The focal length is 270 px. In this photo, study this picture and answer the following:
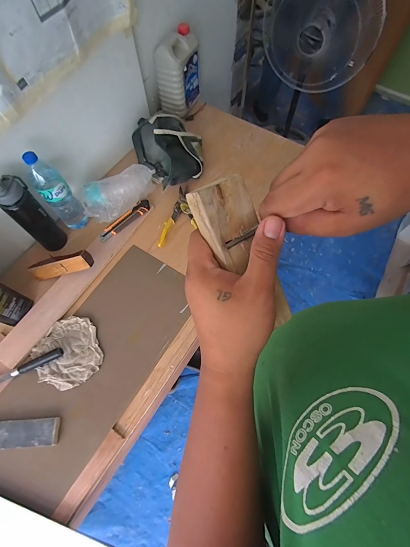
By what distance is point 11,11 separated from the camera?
0.516 m

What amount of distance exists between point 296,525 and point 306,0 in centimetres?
155.1

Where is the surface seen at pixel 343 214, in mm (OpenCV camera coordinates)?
(99, -42, 194)

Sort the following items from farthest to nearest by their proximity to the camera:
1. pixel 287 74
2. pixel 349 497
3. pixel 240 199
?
pixel 287 74 → pixel 240 199 → pixel 349 497

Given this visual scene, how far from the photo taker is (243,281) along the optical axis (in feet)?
0.702

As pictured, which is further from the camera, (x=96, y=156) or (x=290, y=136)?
(x=290, y=136)

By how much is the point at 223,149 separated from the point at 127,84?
14.97 inches

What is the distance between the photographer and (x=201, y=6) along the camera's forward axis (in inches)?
44.45

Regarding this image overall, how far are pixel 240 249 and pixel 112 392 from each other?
62.3 centimetres

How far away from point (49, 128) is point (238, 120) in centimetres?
68.1

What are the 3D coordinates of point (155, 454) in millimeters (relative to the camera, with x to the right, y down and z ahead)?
(-216, 787, 1187)

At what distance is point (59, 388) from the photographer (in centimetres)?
69.2

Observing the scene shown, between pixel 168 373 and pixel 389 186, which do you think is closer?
pixel 389 186

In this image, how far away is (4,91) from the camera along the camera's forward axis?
0.562 meters

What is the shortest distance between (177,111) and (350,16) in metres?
0.758

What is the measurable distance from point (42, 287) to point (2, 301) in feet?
0.452

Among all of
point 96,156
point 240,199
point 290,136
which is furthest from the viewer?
point 290,136

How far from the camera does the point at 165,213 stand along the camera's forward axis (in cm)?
92.5

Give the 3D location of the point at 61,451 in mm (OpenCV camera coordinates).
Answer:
(-335, 415, 635)

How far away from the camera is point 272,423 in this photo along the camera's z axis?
25.5 cm

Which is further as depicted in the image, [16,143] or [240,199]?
[16,143]

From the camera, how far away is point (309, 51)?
116.9 centimetres

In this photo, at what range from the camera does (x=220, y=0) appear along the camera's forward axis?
1.144 metres
